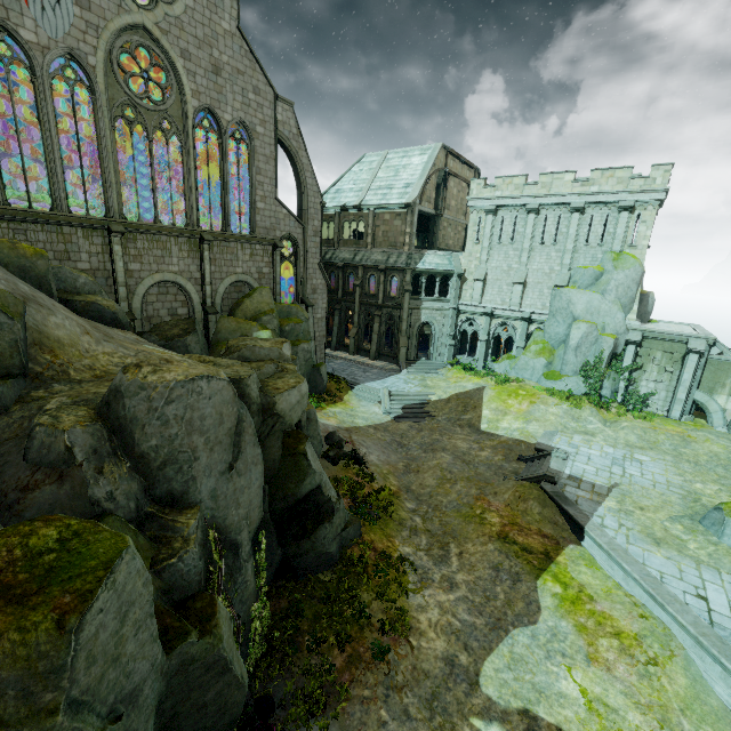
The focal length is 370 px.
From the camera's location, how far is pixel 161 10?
732 inches

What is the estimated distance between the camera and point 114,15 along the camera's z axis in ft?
56.4

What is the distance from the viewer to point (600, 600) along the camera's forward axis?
40.3 feet

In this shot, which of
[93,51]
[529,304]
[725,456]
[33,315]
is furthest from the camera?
[529,304]

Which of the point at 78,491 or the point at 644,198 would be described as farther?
the point at 644,198

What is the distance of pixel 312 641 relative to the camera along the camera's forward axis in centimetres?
1073

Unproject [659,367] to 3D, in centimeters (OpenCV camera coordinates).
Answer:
(2114, 12, 2627)

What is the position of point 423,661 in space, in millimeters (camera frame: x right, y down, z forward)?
(1657, 8515, 10500)

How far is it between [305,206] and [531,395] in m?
22.4

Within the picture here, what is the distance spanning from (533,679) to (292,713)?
21.5 ft

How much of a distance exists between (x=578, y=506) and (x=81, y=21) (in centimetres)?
3065

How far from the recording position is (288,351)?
1525 cm

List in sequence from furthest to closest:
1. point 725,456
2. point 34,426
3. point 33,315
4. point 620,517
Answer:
point 725,456 > point 620,517 > point 33,315 > point 34,426

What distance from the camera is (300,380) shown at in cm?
1227

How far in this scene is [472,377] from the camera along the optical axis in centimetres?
3128

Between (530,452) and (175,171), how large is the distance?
35.7 m

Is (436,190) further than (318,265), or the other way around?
(436,190)

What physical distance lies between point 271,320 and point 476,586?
1892 centimetres

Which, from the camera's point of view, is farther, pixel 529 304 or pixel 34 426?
pixel 529 304

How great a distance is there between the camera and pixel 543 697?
970cm

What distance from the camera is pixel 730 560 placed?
42.8 feet

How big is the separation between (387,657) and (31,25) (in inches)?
1069

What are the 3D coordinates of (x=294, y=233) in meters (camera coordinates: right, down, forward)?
(-5.57, -10.30, 28.53)
